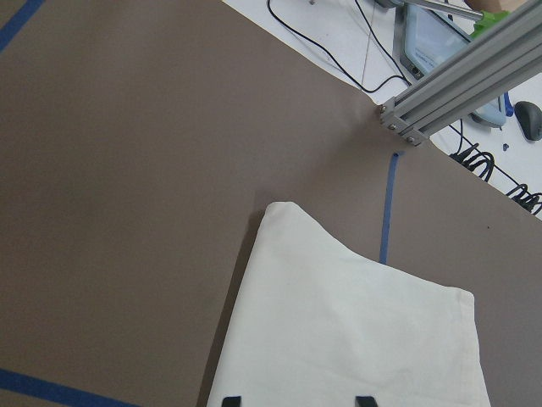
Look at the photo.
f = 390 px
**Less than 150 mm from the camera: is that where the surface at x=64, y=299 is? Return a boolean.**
False

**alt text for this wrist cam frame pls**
A white cloth lies on a brown tabletop marked with blue tape, with a metal frame post and cables behind it.

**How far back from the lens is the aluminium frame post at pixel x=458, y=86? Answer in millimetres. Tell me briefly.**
Approximately 428 mm.

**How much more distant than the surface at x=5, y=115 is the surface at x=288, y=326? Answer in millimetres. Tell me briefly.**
Just about 57 mm.

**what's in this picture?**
A wrist camera view of a white cloth on a brown surface with blue tape lines, with an aluminium post, black cables and a dark computer mouse on a white area at the upper right.

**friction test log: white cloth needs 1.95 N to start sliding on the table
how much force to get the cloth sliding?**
1.95 N

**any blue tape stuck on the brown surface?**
Yes, there are strips of blue tape on it.

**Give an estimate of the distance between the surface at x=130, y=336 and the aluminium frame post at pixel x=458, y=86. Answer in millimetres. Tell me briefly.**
Roughly 404 mm.

